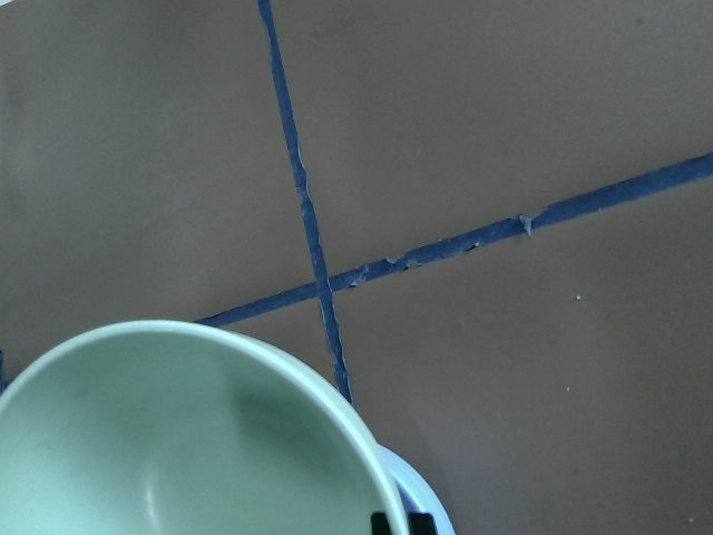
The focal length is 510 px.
> Which one is less deep in the scene, the surface at 115,104 or the surface at 13,258?
(a) the surface at 115,104 (b) the surface at 13,258
a
> Camera-to-surface at 453,461 range?
(a) 49 centimeters (b) 27 centimeters
b
> Give the depth of the surface at 96,427 relative to the camera.
(a) 11 centimeters (b) 19 centimeters (c) 6 centimeters (d) 3 centimeters
b
> What depth would a depth sensor at the camera report for the surface at 539,33?
(a) 26 centimeters (b) 14 centimeters
a
> Report the depth value at the surface at 685,270.
(a) 12 centimeters (b) 23 centimeters (c) 42 centimeters
b
> How far does the surface at 449,448 lie from the point of view of this shot?
(a) 28 centimeters (b) 46 centimeters
a
> Find the real distance, not the image one, between the surface at 96,427 and the surface at 449,448.
(a) 12 centimeters (b) 17 centimeters (c) 8 centimeters
b
